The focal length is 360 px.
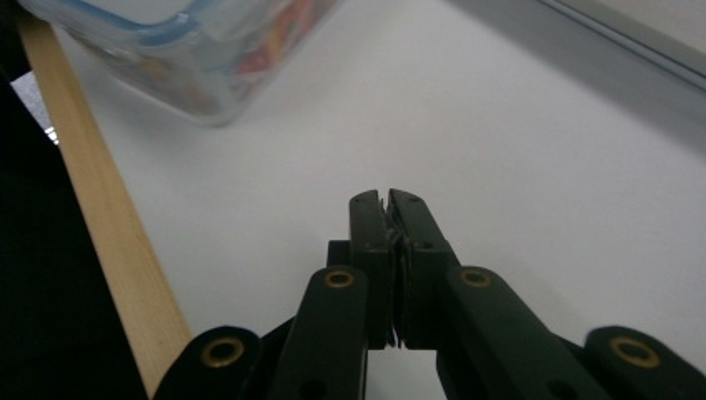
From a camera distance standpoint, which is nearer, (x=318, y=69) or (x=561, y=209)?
(x=561, y=209)

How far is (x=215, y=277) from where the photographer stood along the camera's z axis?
166 mm

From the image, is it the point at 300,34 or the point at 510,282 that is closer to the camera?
the point at 510,282

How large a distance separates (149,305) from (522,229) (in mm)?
172

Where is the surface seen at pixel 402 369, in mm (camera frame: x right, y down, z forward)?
(19, 66, 141)

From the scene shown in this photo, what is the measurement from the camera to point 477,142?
0.612 ft

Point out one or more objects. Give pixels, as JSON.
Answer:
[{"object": "box wall", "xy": [252, 50]}]

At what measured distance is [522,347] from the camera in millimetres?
51

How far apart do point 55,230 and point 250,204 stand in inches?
4.36

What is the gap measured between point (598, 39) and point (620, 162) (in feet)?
0.29

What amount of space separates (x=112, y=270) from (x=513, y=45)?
0.25m

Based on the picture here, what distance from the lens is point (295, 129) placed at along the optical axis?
0.20 meters

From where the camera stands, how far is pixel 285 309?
156mm

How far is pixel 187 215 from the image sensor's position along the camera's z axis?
0.18 m

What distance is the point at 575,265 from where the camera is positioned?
15.3 cm

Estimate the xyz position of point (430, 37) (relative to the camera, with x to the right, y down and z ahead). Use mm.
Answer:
(49, -101, 226)

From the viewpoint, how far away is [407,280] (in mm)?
77

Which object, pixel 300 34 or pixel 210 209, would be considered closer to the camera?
pixel 210 209
